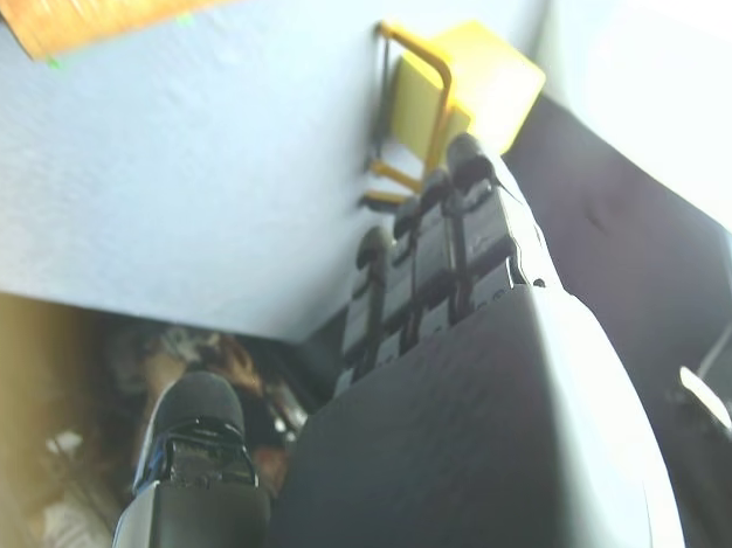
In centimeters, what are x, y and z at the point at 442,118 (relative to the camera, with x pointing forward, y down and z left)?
(31.5, -12.6, -6.2)

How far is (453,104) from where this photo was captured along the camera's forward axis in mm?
307

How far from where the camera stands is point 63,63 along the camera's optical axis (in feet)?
0.66

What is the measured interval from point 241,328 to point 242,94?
0.998 ft

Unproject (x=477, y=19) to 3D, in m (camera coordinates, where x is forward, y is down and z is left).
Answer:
(0.373, -0.244, -0.107)

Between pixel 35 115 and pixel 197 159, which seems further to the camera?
pixel 197 159

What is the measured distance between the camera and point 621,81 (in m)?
0.41

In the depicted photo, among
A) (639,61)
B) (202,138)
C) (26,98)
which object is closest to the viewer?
(26,98)

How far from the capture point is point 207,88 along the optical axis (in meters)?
0.26

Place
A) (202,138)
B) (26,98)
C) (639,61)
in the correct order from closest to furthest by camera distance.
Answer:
(26,98)
(202,138)
(639,61)

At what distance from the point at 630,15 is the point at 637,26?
13 millimetres

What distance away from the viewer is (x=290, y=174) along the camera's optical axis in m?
0.36

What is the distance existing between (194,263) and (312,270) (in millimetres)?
168

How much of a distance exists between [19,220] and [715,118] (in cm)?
56.9

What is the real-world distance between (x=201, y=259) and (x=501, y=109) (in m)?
0.30

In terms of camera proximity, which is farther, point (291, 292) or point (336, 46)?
point (291, 292)

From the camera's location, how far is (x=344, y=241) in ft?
1.65

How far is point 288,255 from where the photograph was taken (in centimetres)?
44.8

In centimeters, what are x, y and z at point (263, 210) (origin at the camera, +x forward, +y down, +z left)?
(37.2, -5.9, 9.6)

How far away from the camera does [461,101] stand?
0.30m

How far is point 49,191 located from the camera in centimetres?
23.8

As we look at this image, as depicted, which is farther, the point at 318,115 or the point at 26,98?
the point at 318,115

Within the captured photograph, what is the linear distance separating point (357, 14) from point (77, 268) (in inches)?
10.71
